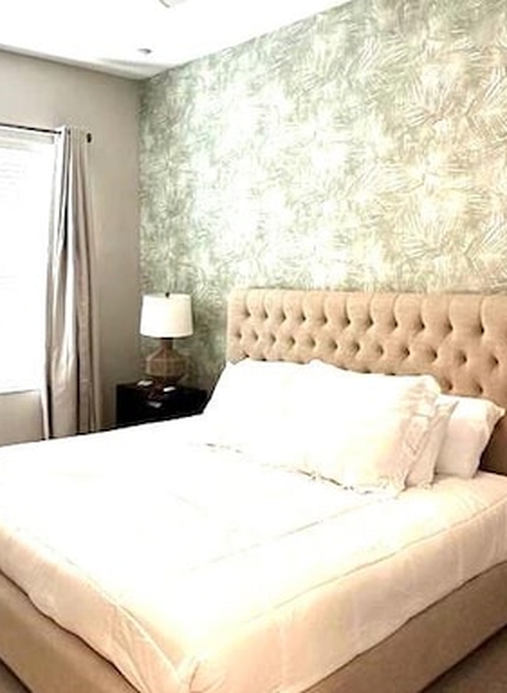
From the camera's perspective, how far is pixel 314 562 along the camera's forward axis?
1952 mm

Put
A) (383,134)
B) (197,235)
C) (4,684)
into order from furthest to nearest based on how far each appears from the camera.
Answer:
(197,235), (383,134), (4,684)

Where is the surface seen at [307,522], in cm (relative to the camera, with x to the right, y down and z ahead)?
(16, 57, 226)

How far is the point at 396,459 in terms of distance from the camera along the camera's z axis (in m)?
2.62

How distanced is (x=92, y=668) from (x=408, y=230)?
2476 mm

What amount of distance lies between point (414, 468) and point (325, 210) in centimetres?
161

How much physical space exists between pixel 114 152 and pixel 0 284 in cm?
133

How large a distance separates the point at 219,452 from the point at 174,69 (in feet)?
9.50

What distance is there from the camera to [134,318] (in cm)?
495

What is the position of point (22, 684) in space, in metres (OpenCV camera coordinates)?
(-0.78, 1.11, 2.18)

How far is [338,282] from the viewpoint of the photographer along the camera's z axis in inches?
146

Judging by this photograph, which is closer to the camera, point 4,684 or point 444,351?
point 4,684

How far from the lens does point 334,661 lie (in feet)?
6.13

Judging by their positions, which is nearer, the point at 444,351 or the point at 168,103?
the point at 444,351

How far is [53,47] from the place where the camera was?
395cm

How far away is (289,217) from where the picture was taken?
387 cm

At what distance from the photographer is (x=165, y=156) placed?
4620mm

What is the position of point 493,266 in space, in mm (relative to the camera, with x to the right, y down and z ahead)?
(1075, -393, 3130)

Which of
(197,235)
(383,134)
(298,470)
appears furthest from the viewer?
(197,235)

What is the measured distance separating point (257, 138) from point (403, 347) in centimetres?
162

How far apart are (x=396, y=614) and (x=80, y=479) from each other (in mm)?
1254

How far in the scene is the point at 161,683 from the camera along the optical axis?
160 centimetres

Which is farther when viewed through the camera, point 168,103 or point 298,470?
point 168,103
